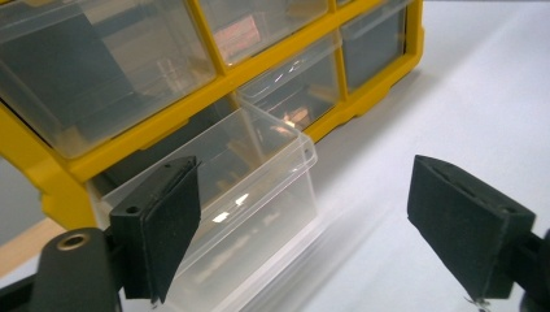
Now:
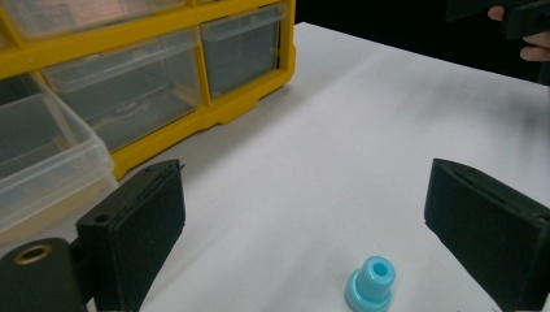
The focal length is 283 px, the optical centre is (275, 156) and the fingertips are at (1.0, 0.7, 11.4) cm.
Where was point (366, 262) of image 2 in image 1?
out of view
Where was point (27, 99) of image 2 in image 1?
[234, 112]
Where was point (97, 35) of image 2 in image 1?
[269, 54]
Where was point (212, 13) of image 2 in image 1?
[349, 14]
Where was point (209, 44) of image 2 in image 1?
[346, 43]
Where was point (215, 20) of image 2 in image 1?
[352, 19]
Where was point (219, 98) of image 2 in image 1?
[354, 91]
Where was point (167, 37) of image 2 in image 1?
[316, 44]
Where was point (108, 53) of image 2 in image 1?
[275, 68]
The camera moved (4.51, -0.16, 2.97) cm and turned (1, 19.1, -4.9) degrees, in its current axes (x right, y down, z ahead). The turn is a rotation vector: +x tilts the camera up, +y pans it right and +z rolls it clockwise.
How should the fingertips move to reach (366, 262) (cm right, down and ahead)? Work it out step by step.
Same point in image 1: out of view, so can't triangulate
Depth by eye ≈ 16.1 cm
Right of the camera = (x − centre x) × depth / focal length = (366 − 275) × 16.1 / 283 = 5.2 cm
Down from the camera = (y − centre y) × depth / focal length = (262 − 156) × 16.1 / 283 = 6.0 cm
From the fingertips = (right, down, depth) − fingertips = (5.2, 6.0, 16.1) − (1.0, 0.7, 11.4) = (4.2, 5.3, 4.7) cm
Between the fingers? no
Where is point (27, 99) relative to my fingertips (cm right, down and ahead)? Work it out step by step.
Same point in image 1: (234, 112)
Lens distortion: small
With the camera's turn undone = (234, 112) rotated by (-1, -19.1, 4.9) degrees = (133, 104)
Parallax in x = 133 − 27 = 106 px
Pixels from centre = 133 − 275 = -142 px
Depth = (focal length × move right − pixels from centre × move ahead) / parallax = (283 × 4.51 − (-142) × 2.97) / 106 = (1276.33 − (-421.74)) / 106 = 1698.07 / 106 = 16.0 cm
Right of the camera ≈ -14.2 cm
Down from the camera ≈ -3.2 cm
From the fingertips = (right, down, depth) − fingertips = (-14.2, -3.2, 16.0) − (1.0, 0.7, 11.4) = (-15.2, -3.9, 4.6) cm
Between the fingers? no
